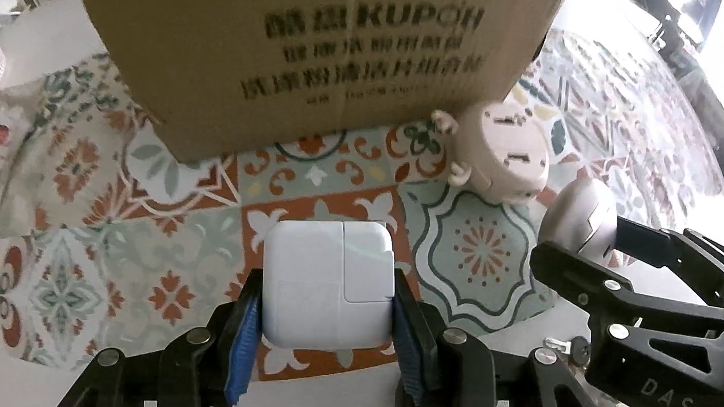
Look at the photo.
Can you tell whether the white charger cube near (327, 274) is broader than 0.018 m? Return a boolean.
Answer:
true
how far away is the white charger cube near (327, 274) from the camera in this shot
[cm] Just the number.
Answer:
9.9
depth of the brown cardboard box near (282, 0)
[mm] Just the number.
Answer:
100
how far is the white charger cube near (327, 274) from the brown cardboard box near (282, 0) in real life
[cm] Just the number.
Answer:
9.9
